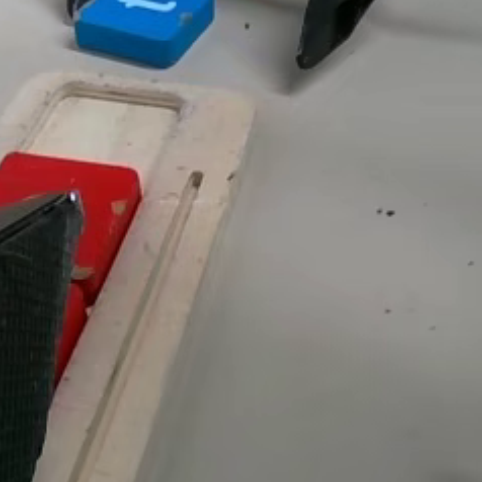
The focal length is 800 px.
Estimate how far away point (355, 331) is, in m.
0.162
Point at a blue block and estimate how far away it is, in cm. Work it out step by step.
Pixel: (142, 19)
Endpoints: (90, 4), (202, 32)
Size in pixels = sqrt((202 - 90)^2 + (32 - 4)^2) = 115 px
Actual size ≈ 3.3 cm
Distance = focal length * actual size / size in pixels = 800 * 3.3 / 115 = 23.0 cm
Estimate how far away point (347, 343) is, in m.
0.160
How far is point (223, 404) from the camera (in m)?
0.149
